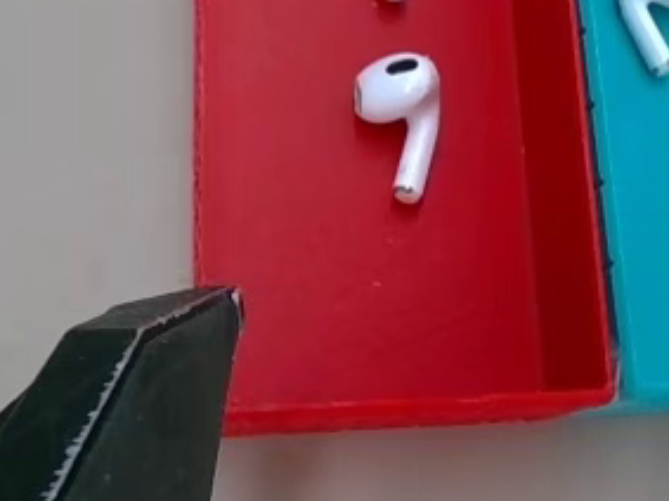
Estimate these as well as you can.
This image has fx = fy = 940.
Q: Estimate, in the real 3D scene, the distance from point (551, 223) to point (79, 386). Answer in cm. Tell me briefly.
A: Straight-line distance, point (551, 223) to point (79, 386): 13.4 cm.
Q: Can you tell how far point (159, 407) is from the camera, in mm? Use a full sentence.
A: Point (159, 407) appears at a camera distance of 78 mm.
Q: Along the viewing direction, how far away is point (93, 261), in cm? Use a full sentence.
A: Seen from the camera, point (93, 261) lies at a depth of 18.9 cm.
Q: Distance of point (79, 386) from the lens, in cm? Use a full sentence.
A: The range from the camera to point (79, 386) is 7.2 cm.
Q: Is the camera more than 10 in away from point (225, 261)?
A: No.
